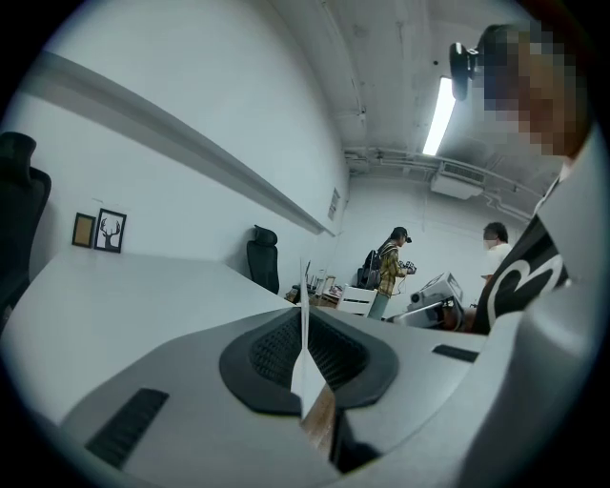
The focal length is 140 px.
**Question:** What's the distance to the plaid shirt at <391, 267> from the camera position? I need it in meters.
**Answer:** 1.44 m

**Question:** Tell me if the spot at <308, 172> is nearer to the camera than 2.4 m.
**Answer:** Yes

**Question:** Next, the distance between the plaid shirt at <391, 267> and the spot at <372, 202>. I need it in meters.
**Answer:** 1.74 m

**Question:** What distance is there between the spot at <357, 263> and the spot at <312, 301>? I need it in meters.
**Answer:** 1.18 m

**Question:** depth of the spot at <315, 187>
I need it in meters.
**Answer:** 1.72 m

